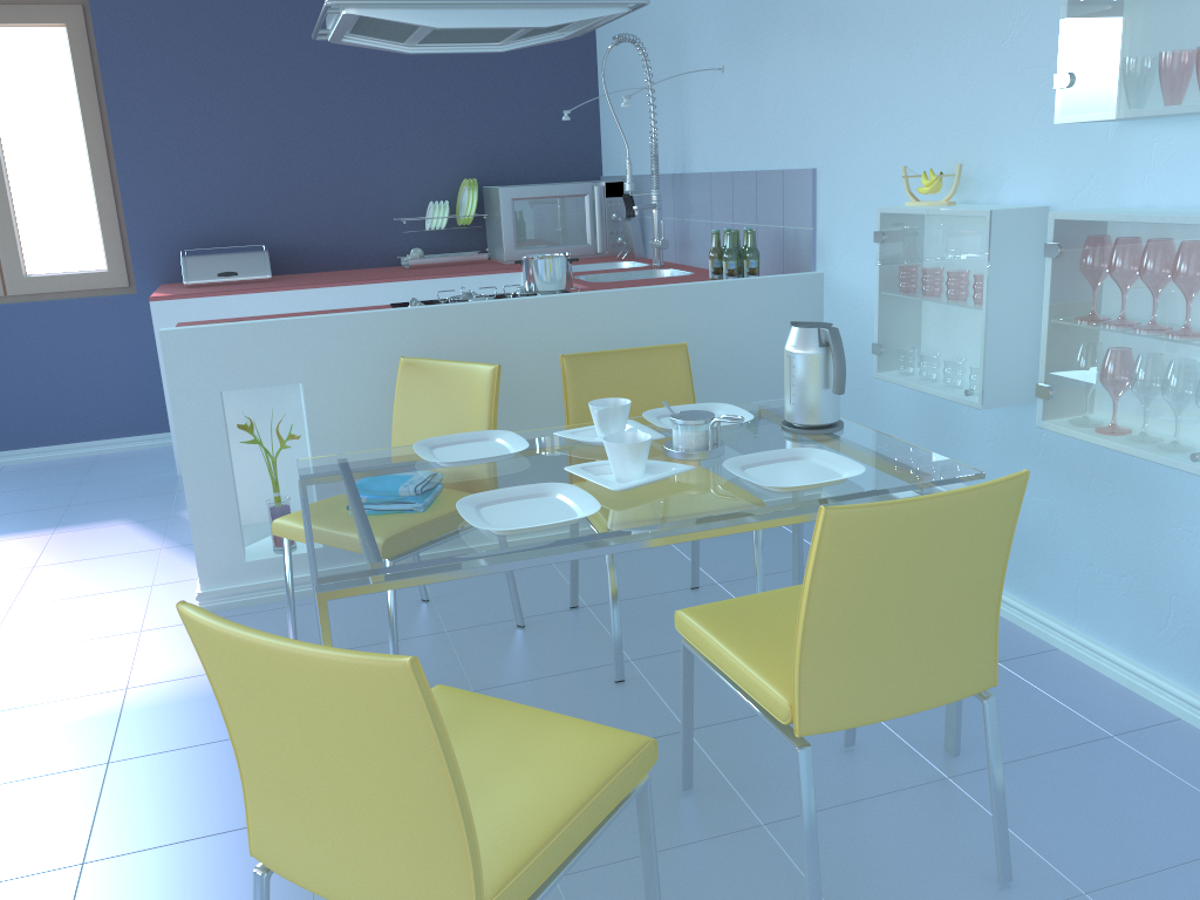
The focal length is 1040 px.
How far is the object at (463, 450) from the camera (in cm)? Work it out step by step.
Endpoints: (418, 455), (526, 440)
True size: about 22.8 cm
Size in pixels = sqrt((526 - 418)^2 + (455 - 440)^2) = 109 px
Depth = focal length * true size / size in pixels = 1040 * 22.8 / 109 = 217.5 cm
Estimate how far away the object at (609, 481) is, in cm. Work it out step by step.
Endpoints: (564, 469), (694, 468)
True size: about 24.2 cm
Size in pixels = sqrt((694 - 564)^2 + (469 - 468)^2) = 130 px
Depth = focal length * true size / size in pixels = 1040 * 24.2 / 130 = 193.6 cm
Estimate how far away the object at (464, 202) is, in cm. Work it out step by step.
Endpoints: (466, 178), (466, 226)
True size: about 22.5 cm
Size in pixels = 226 - 178 = 48 px
Depth = focal length * true size / size in pixels = 1040 * 22.5 / 48 = 487.5 cm
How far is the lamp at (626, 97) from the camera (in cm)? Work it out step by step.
Endpoints: (562, 117), (645, 87)
True size: about 38.0 cm
Size in pixels = sqrt((645 - 562)^2 + (117 - 87)^2) = 88 px
Depth = focal length * true size / size in pixels = 1040 * 38.0 / 88 = 449.1 cm
